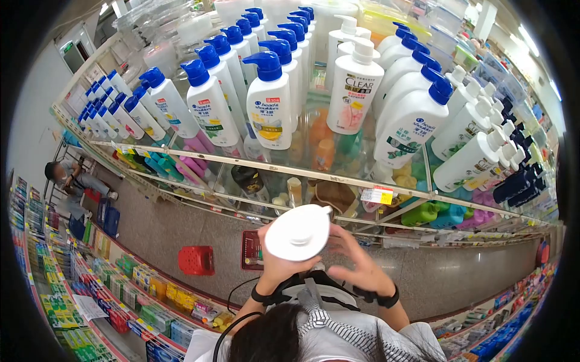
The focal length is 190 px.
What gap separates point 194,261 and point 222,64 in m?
1.33

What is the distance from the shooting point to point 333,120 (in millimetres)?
390

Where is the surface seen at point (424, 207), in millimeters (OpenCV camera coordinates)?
(467, 99, 502)

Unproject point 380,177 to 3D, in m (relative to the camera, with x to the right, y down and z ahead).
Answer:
(0.289, -0.005, 0.532)

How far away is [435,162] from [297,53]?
0.43 metres

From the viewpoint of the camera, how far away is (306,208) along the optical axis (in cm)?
24.3

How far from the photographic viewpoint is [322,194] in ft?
2.27

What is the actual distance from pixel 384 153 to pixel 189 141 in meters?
0.70

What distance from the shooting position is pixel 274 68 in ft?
0.75

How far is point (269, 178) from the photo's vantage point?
150.8 cm

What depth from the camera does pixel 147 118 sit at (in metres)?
0.37

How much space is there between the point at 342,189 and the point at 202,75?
58.5 cm

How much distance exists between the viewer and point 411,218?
22.83 inches

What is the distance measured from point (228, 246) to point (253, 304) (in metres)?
1.19

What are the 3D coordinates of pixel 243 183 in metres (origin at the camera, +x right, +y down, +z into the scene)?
(-0.153, 0.018, 0.618)

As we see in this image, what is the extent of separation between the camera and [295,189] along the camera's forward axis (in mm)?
594

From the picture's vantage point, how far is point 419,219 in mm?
539
